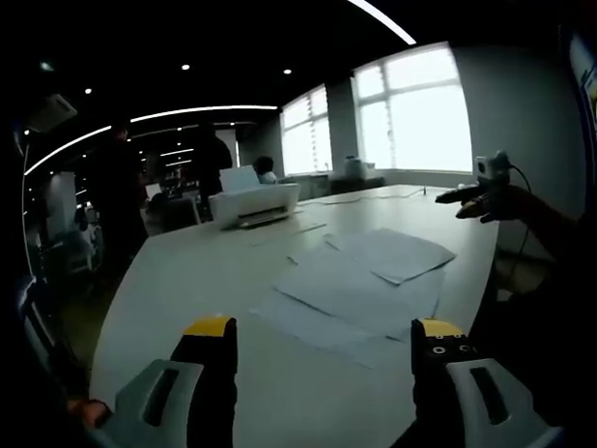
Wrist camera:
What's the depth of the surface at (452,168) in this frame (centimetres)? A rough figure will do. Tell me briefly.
The surface at (452,168) is at a depth of 178 centimetres.
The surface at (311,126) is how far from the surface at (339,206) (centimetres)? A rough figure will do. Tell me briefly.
From the surface at (339,206) to the surface at (311,126) it is 311 centimetres.
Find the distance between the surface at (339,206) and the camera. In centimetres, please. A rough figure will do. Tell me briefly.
The surface at (339,206) lies at roughly 104 centimetres from the camera.
